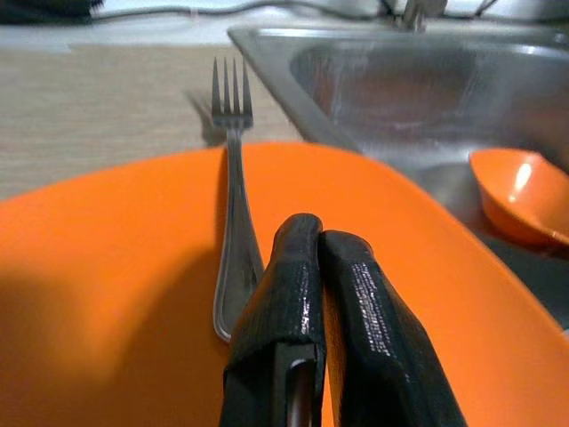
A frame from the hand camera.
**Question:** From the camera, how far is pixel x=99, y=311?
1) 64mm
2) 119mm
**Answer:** 2

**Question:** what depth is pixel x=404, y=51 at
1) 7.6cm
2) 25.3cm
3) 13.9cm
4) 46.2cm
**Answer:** 4

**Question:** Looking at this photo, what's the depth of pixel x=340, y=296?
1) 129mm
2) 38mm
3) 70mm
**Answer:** 3

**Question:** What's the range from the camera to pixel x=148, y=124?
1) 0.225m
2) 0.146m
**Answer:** 1

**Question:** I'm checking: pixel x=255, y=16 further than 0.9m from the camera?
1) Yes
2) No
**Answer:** 2

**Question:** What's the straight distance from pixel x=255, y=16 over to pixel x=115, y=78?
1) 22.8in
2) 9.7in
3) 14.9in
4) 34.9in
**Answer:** 2

